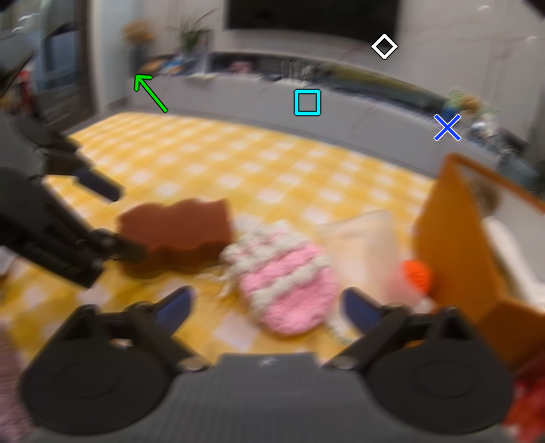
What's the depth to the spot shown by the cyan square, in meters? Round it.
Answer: 1.44m
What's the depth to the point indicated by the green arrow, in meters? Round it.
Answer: 1.85m
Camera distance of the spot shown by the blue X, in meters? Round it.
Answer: 1.24m
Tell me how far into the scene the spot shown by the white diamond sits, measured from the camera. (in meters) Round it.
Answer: 1.11m
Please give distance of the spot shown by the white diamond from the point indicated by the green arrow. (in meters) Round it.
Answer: 2.12m
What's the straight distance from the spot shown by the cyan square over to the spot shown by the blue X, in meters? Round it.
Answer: 0.94m
